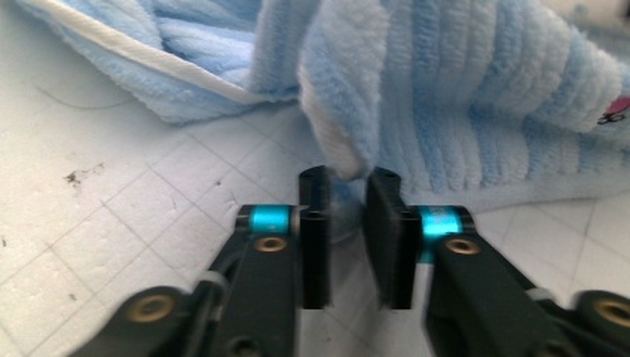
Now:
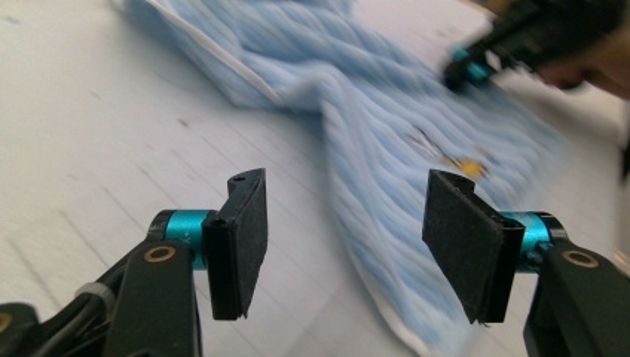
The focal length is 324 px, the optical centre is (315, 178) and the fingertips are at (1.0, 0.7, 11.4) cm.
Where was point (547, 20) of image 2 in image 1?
out of view
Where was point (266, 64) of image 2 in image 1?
[212, 38]
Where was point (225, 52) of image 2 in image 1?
[120, 36]
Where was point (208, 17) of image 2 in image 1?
out of view
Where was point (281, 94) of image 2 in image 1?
[240, 81]
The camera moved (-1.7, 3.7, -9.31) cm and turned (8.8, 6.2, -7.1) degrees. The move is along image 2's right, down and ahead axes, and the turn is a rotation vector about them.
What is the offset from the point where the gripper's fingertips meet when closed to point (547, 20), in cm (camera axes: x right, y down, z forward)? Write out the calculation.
Same point in image 1: out of view, so can't triangulate
Depth by eye ≈ 25.9 cm
Right of the camera ≈ 18.8 cm
Down from the camera ≈ -12.8 cm
Offset = (right, down, depth) - fingertips = (18.8, -12.8, 25.9) - (1.0, 0.7, 11.4) = (17.8, -13.5, 14.5) cm
Between the fingers? no
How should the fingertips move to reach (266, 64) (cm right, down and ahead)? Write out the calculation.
Same point in image 1: (212, 38)
Lens distortion: small
With the camera's turn undone = (212, 38) rotated by (-8.8, -6.2, 7.1) degrees = (194, 76)
Shift in x = 194 - 266 = -72 px
Pixels from centre = 194 - 315 = -121 px
Depth = (focal length × move right - pixels from centre × move ahead) / shift = (324 × (-1.7) - (-121) × (-9.31)) / (-72) = (-550.8 - 1126.51) / (-72) = -1677.31 / (-72) = 23.3 cm
Right of the camera = (x - centre x) × depth / focal length = (266 - 315) × 23.3 / 324 = -3.5 cm
Down from the camera = (y - centre y) × depth / focal length = (64 - 178) × 23.3 / 324 = -8.2 cm
Offset = (right, down, depth) - fingertips = (-3.5, -8.2, 23.3) - (1.0, 0.7, 11.4) = (-4.5, -8.9, 11.9) cm
Between the fingers? no
